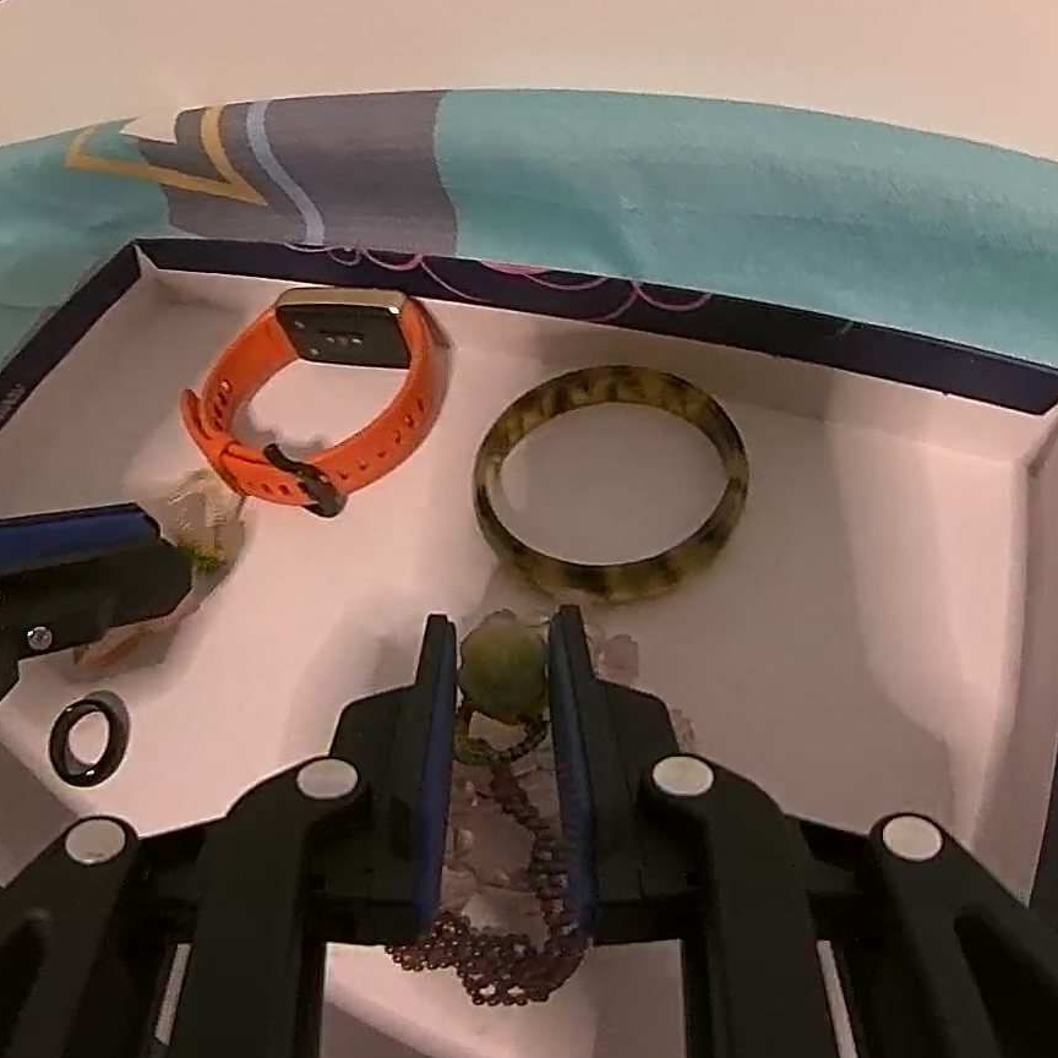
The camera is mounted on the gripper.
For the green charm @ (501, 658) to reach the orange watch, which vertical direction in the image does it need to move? up
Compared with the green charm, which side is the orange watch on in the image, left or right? left
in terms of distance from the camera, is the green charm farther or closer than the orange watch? closer
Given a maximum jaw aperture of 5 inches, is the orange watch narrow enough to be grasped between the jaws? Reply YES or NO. YES
